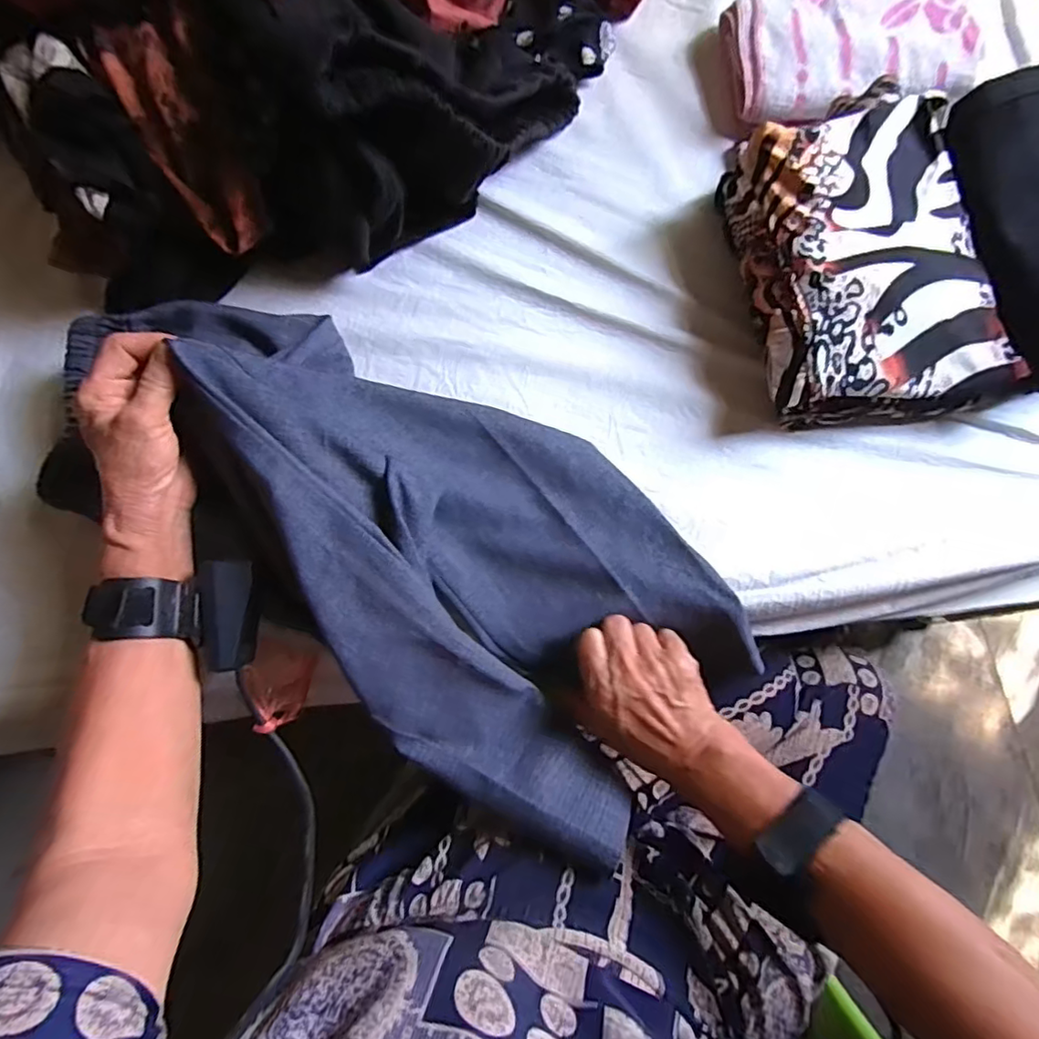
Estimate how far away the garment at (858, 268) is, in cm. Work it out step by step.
Opposite edges: (880, 79), (880, 421)
Physical size ~ 27.2 cm
Size in pixels = 421 - 79 = 342 px
Focal length ~ 600 px
Distance from the camera = focal length * physical size / size in pixels = 600 * 27.2 / 342 = 47.7 cm
